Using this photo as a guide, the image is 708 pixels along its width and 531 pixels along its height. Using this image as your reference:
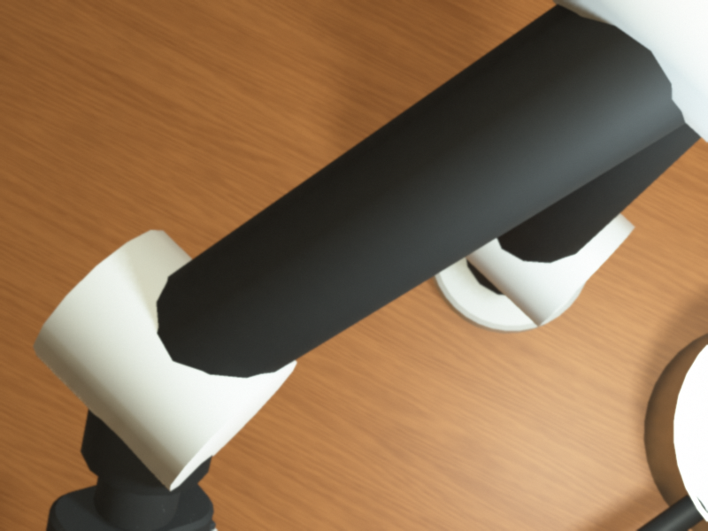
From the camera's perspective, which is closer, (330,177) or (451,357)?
(330,177)

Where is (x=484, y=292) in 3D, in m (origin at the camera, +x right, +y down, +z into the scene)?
(0.108, 0.022, 1.022)

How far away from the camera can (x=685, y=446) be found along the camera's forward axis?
1033 mm

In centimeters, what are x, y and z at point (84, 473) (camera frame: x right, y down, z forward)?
(-22.7, 17.6, 103.7)

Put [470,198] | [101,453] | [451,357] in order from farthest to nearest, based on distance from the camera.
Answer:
[451,357] > [101,453] > [470,198]

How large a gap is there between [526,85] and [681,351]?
0.54 metres

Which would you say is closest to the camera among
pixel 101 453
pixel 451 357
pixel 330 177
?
pixel 330 177

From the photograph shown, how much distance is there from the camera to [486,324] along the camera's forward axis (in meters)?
1.02

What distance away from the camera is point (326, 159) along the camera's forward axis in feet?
3.52

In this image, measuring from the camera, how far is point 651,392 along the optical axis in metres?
1.04

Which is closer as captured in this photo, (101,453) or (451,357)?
(101,453)

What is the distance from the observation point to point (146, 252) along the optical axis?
686 mm

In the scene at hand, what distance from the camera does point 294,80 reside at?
3.559 feet

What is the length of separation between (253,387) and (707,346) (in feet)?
1.37

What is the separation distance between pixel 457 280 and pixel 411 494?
183 millimetres

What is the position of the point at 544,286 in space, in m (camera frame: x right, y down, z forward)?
(0.134, 0.015, 0.865)

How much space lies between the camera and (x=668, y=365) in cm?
103.7

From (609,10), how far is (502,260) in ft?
1.21

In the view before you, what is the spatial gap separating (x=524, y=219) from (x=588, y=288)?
478mm

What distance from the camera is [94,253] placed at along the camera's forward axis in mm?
1064

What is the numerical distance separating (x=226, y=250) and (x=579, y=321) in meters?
0.48

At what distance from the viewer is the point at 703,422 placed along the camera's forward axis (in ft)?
3.40

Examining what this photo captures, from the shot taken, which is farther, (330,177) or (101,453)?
(101,453)
